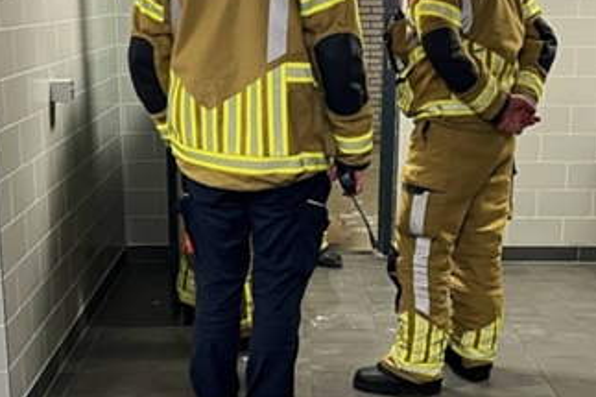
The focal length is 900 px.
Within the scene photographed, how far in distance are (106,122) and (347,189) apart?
1.90m

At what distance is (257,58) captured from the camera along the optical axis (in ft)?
7.41

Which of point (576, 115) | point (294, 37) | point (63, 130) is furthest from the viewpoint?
point (576, 115)

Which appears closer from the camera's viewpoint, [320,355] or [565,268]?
[320,355]

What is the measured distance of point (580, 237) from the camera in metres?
4.49

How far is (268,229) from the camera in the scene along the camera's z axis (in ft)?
7.82

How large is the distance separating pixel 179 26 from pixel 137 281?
207 centimetres

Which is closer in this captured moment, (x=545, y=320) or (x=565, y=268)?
(x=545, y=320)

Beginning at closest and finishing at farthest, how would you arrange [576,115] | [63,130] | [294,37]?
[294,37] → [63,130] → [576,115]

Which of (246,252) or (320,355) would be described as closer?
(246,252)

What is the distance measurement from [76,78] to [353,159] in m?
1.54

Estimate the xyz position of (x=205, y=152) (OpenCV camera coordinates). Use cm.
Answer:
(-24, -12, 232)

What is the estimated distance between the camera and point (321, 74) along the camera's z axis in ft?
7.49

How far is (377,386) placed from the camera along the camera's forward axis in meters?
3.00

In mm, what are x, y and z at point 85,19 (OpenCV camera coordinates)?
(-861, -727, 3672)

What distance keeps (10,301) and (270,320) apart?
770mm

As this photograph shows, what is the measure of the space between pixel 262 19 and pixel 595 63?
101 inches

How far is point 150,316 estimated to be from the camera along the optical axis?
3.72 meters

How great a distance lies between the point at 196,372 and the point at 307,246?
1.62ft

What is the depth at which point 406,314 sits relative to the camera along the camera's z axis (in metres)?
2.96

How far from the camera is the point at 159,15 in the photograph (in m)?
2.36

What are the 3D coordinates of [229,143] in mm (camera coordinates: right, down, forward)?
(-173, -140, 2292)

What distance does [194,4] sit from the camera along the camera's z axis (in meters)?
2.29
